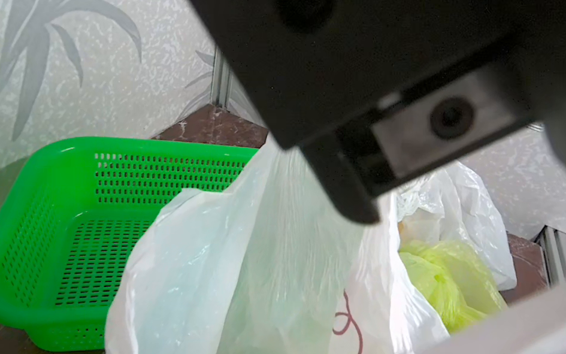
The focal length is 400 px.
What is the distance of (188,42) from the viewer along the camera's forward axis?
790 mm

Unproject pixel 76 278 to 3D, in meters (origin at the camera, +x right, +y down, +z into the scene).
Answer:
(-0.243, 0.111, 0.481)

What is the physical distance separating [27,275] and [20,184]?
9.3 cm

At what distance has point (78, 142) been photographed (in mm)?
520

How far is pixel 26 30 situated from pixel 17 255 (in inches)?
9.96

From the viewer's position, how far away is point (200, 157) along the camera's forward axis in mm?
568

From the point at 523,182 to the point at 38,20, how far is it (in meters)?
0.83

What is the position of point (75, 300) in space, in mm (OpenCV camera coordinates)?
(-231, 129, 456)

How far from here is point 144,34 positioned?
2.188 feet

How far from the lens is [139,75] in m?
0.69

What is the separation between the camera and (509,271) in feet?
1.85

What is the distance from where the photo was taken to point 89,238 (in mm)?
527

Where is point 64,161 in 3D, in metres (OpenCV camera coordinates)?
(-0.275, -0.019, 0.507)

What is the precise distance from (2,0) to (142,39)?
0.24 meters

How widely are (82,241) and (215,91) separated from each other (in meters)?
0.49

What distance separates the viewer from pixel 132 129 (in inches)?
28.58

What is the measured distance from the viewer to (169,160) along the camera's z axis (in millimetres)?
561
